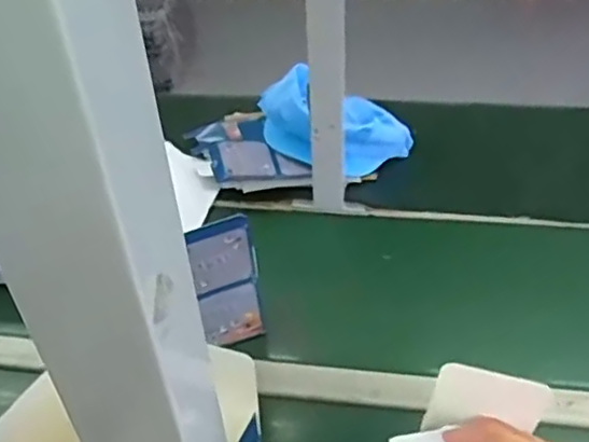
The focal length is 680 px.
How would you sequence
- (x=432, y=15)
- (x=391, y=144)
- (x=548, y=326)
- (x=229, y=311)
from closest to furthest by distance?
1. (x=229, y=311)
2. (x=548, y=326)
3. (x=391, y=144)
4. (x=432, y=15)

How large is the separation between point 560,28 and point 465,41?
0.346 meters

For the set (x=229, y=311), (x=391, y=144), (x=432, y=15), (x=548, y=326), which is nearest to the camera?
(x=229, y=311)

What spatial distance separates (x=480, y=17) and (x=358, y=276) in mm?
2045

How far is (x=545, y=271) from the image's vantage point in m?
0.839

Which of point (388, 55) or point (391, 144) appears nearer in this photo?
point (391, 144)

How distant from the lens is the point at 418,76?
275.6 cm

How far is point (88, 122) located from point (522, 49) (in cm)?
274.3

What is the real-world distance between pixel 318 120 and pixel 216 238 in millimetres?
244

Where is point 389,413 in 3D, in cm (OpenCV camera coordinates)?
(9.7, 19.7, 69.9)

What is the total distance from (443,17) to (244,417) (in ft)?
7.857

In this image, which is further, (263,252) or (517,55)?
(517,55)

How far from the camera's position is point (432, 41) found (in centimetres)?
269.8

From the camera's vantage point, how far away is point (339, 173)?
87.9 cm

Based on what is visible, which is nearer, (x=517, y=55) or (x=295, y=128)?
(x=295, y=128)

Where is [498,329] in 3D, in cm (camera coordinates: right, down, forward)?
(25.4, 13.5, 85.2)

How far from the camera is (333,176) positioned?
2.883 ft

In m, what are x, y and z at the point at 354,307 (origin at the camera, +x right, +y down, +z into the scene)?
(0.078, 0.112, 0.876)

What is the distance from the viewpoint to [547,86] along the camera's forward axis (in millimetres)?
2695

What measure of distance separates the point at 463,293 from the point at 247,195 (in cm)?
31.0

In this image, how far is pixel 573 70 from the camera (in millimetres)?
2663

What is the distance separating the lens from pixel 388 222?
876 mm

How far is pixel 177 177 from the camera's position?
0.909 metres
